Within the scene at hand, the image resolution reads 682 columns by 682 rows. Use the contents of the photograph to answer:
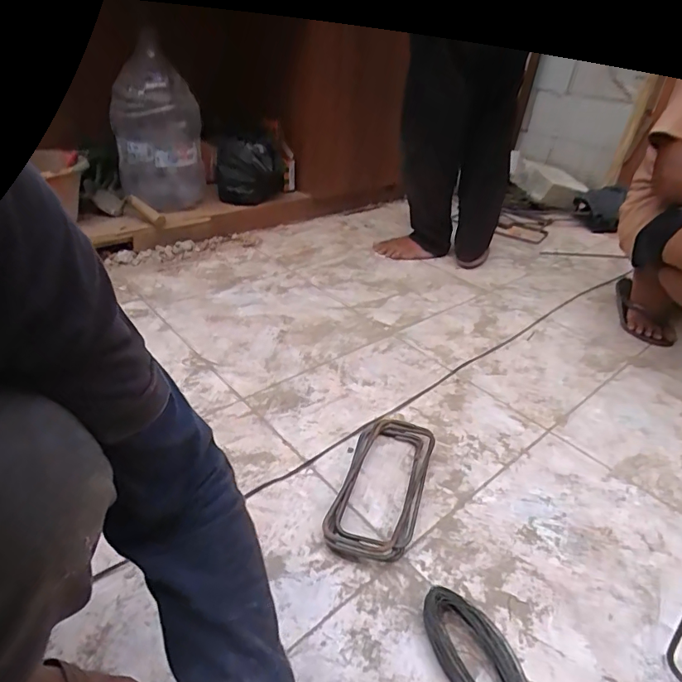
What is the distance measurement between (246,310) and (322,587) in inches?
27.78

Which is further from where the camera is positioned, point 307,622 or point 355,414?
point 355,414

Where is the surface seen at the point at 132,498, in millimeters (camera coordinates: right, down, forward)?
(-128, 97, 293)

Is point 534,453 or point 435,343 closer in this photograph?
point 534,453

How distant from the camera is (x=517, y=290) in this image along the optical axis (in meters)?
1.403

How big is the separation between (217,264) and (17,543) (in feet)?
4.113

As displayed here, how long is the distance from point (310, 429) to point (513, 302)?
0.793 metres

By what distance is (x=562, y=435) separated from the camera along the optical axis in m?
0.875

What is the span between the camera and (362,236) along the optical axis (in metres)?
1.791

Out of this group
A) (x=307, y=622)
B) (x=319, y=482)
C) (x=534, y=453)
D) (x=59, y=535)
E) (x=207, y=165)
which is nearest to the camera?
(x=59, y=535)

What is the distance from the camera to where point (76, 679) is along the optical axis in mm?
466

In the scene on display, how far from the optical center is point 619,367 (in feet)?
3.564

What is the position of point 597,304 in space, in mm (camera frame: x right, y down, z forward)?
(731, -105, 1357)

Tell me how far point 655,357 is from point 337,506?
89.1 cm

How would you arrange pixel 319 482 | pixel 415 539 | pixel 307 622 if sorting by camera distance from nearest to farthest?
pixel 307 622 < pixel 415 539 < pixel 319 482

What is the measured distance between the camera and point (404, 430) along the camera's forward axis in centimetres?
82.6

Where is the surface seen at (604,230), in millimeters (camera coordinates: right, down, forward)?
(1073, -450, 1942)

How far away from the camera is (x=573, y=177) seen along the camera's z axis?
2518mm

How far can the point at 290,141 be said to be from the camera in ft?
6.015

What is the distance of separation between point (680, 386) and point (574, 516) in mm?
524

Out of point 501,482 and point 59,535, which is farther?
point 501,482

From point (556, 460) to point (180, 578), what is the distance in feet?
2.302

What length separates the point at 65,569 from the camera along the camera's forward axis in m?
0.248
